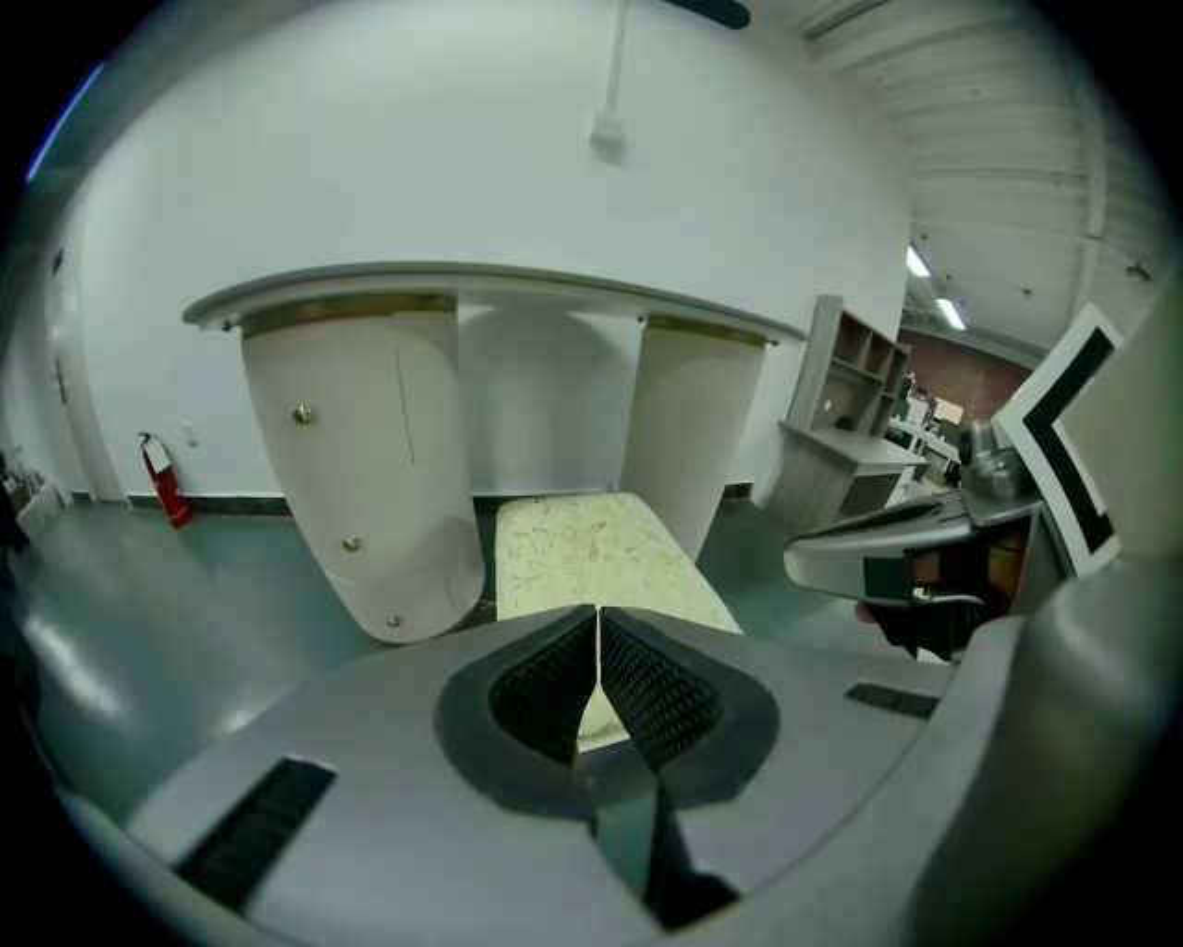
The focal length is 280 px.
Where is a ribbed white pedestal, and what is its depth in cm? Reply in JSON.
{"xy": [695, 380], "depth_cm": 50.2}
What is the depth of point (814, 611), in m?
0.742
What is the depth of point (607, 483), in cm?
108.1
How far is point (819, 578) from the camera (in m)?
0.108
